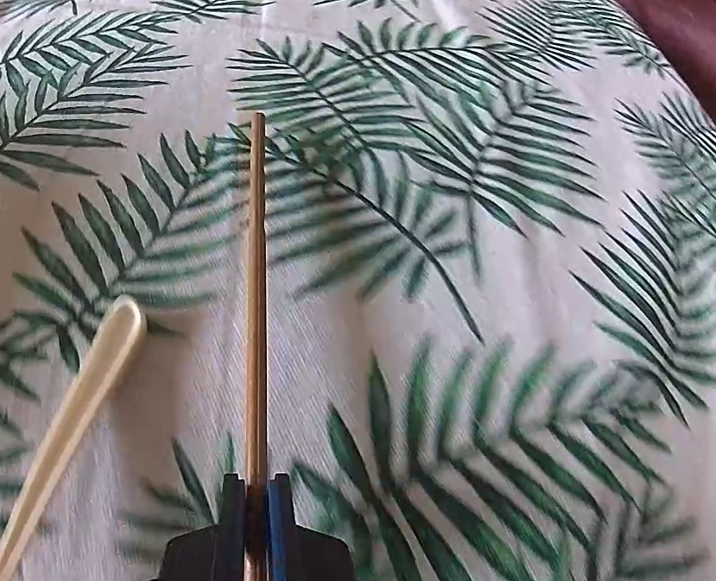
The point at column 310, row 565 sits 85 mm from the camera.
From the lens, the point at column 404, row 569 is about 126 mm away.
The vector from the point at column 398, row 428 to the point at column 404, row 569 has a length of 40 mm.
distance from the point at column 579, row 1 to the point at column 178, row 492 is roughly 455 mm
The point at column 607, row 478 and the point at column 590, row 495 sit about 9 mm from each other.
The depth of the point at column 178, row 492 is 128 mm.
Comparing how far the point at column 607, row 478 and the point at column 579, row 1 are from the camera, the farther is the point at column 579, row 1.
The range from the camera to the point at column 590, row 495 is 144 mm.
